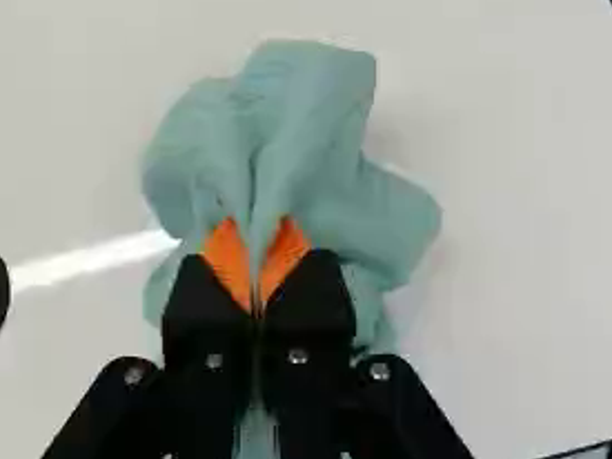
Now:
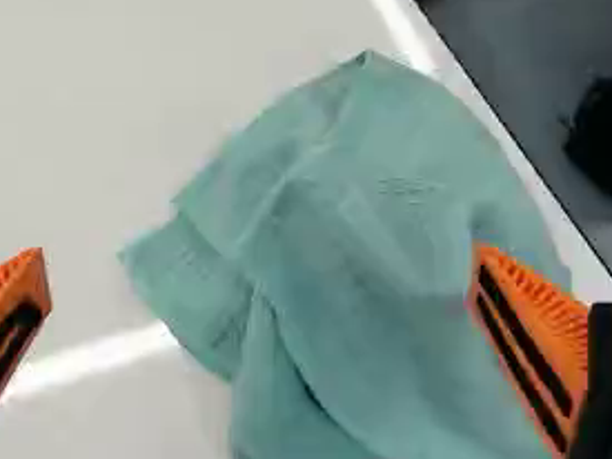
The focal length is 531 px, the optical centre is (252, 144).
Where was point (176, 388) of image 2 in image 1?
hidden
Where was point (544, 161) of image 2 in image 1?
out of view
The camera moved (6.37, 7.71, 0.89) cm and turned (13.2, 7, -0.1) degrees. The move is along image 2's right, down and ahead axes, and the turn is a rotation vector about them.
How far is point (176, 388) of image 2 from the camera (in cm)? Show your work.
Match in image 1: hidden, so can't triangulate
Estimated depth ≈ 25.1 cm
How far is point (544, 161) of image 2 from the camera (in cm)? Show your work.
Match in image 1: out of view, so can't triangulate
Estimated depth ≈ 115.6 cm
